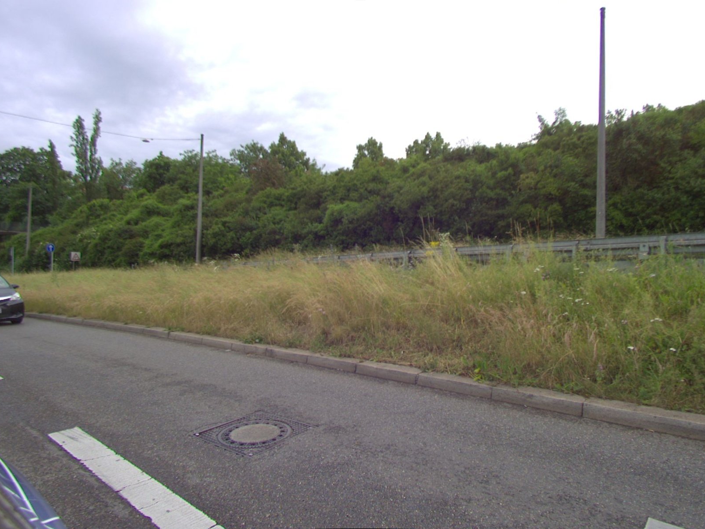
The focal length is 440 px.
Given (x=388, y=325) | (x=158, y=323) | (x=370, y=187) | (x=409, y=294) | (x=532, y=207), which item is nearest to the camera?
(x=388, y=325)

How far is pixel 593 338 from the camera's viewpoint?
16.4 ft

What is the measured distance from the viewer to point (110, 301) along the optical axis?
12254mm

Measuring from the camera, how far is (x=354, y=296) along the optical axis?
8041 mm

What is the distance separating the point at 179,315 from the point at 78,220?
5632cm

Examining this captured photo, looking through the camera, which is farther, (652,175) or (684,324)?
(652,175)

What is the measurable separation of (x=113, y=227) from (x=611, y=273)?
5293 cm

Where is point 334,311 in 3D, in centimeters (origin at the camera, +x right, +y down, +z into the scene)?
(-33, 84, 811)

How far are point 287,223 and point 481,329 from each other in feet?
96.1

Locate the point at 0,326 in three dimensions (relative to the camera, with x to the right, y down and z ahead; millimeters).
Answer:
(-9986, 1709, 12739)

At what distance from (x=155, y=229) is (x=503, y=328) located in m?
45.5

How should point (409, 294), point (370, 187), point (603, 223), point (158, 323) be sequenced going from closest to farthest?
point (409, 294), point (158, 323), point (603, 223), point (370, 187)

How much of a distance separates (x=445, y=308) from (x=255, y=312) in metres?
3.82

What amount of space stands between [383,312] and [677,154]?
19385 mm

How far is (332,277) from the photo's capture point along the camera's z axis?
9.09 metres

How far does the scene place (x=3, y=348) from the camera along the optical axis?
29.3ft

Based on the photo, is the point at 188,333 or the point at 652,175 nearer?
the point at 188,333

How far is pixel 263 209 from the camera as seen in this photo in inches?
1487

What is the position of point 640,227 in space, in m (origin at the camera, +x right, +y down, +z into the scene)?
(13.13, -1.64, 19.67)

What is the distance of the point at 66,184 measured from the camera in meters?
79.9

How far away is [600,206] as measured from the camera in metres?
19.2

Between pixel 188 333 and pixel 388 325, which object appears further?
pixel 188 333

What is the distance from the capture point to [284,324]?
8.73m
